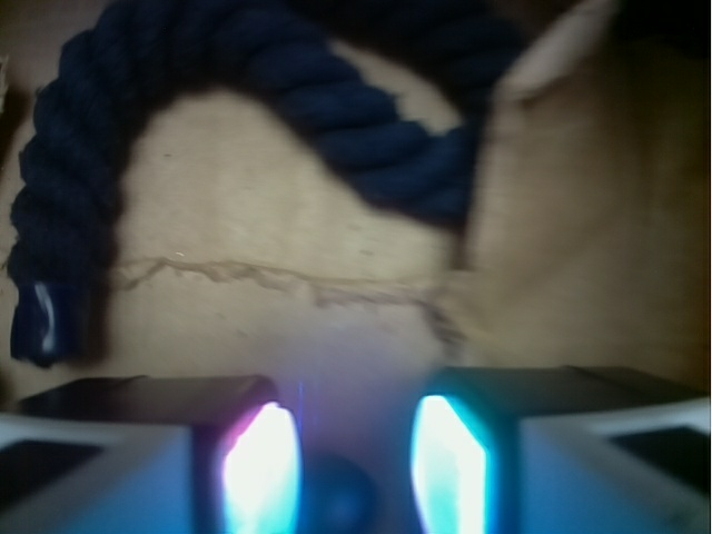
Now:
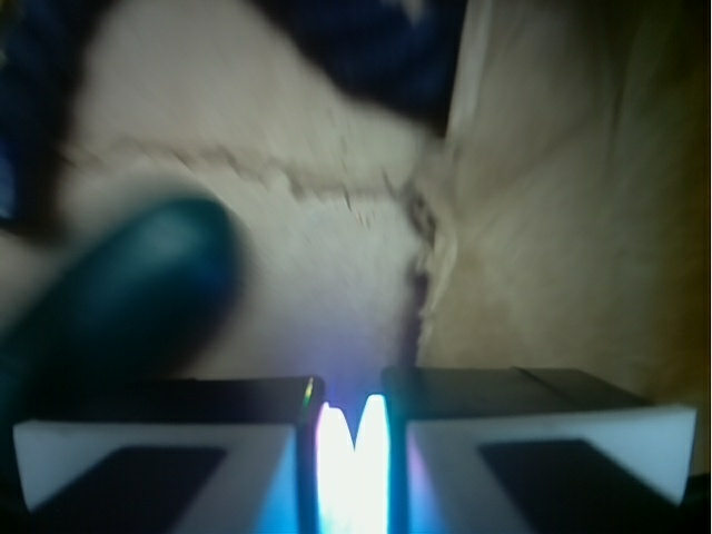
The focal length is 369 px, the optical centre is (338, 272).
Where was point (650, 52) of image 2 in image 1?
[679, 142]
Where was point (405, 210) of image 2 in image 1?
[427, 316]
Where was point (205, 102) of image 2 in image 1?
[233, 221]
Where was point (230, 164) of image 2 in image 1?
[258, 279]
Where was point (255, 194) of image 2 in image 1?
[282, 307]
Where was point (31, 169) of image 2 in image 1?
[74, 299]
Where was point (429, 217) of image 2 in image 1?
[452, 331]
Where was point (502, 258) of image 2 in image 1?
[527, 360]
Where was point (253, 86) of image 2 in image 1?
[277, 202]
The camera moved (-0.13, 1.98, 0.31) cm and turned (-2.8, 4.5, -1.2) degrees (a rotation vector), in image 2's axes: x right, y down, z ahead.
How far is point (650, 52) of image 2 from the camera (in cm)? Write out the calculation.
Same point in image 1: (679, 142)
Lens distortion: too large to triangulate
Estimated depth ≈ 7.6 cm
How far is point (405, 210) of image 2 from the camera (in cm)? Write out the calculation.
Same point in image 1: (427, 316)
Lens distortion: small
Corrected for the turn = (427, 316) rotated by (2.8, -4.5, 1.2) degrees = (396, 299)
Disparity in y = 299 − 210 = 89 px
Pixels from centre = 299 − 272 = 27 px
Depth = (focal length × move down − pixels from centre × move ahead) / disparity = (369 × 1.98 − 27 × 0.31) / 89 = (730.62 − 8.37) / 89 = 722.25 / 89 = 8.1 cm
